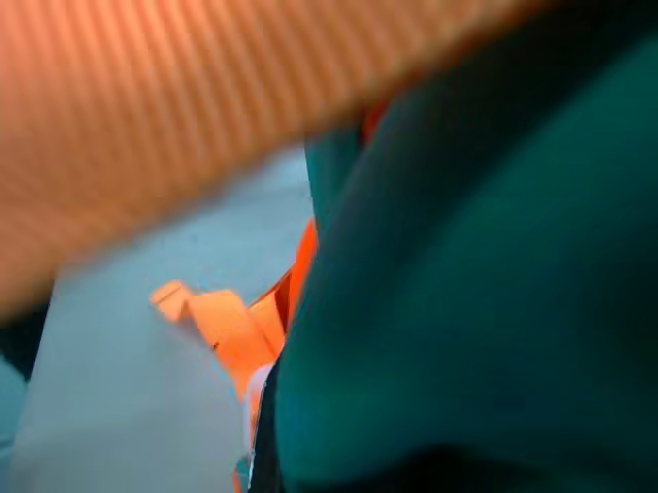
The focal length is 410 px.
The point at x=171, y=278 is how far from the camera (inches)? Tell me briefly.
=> The distance between the lens and the point at x=171, y=278 is 12.6 inches.
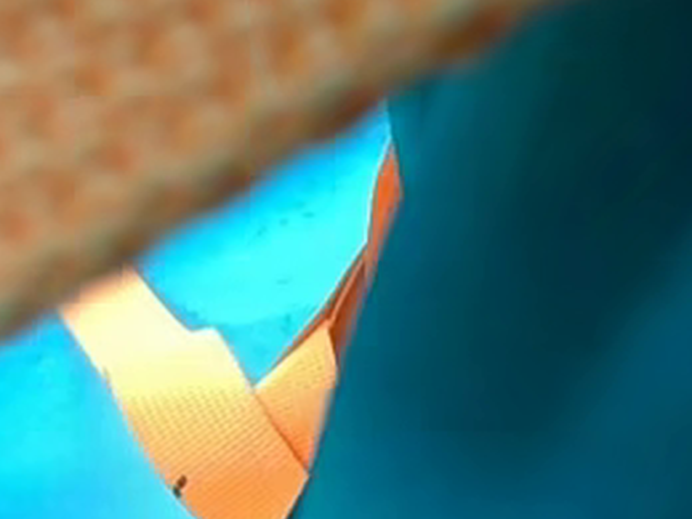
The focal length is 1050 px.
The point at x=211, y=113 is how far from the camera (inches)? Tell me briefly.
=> The distance between the lens and the point at x=211, y=113 is 2.5 inches.
